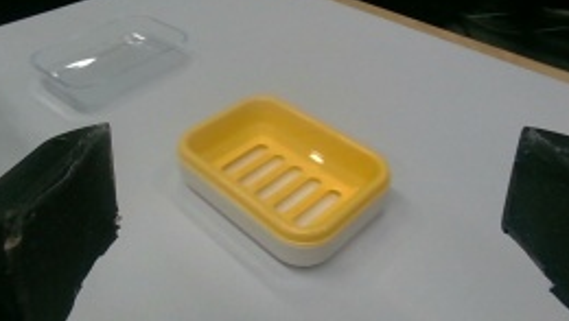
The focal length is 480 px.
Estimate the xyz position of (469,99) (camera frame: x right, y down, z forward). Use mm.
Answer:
(165, -56, 432)

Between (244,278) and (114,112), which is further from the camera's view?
(114,112)

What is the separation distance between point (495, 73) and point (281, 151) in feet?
0.813

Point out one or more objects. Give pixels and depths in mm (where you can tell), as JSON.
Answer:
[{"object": "yellow soap dish", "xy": [283, 175], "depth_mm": 338}, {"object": "clear plastic lid", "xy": [110, 57]}]

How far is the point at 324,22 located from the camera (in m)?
0.552

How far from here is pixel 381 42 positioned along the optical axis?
515mm

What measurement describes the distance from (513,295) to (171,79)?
333 millimetres

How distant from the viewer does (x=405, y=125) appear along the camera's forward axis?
40.2 cm

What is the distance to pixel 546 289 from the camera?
285mm

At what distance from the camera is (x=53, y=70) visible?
18.08 inches

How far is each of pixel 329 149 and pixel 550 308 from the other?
159 millimetres

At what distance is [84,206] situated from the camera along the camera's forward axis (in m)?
0.077

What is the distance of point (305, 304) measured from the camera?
0.900 feet

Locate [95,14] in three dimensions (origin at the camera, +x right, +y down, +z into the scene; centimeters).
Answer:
(-23.5, -18.2, 56.5)

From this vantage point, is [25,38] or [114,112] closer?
[114,112]

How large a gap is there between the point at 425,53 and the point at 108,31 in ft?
1.156

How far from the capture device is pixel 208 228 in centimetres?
31.4

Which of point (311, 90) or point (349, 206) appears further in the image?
point (311, 90)
